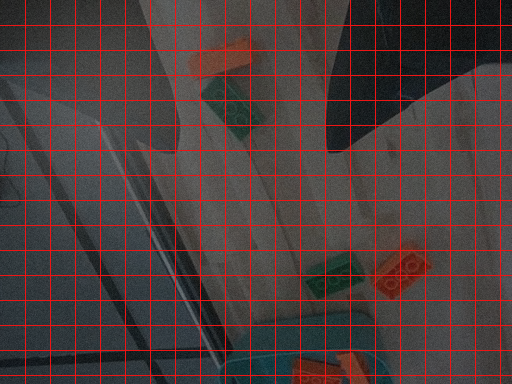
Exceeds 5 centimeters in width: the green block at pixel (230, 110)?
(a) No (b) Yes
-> (a)
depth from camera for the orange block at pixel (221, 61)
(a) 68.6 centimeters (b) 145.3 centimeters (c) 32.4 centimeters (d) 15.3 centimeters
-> (c)
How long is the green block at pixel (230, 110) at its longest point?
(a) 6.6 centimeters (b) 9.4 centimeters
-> (a)
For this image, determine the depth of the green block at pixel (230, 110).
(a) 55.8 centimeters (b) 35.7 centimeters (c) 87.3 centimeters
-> (b)
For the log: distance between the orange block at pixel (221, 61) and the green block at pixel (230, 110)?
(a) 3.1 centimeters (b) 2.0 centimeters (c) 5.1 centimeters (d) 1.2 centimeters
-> (c)
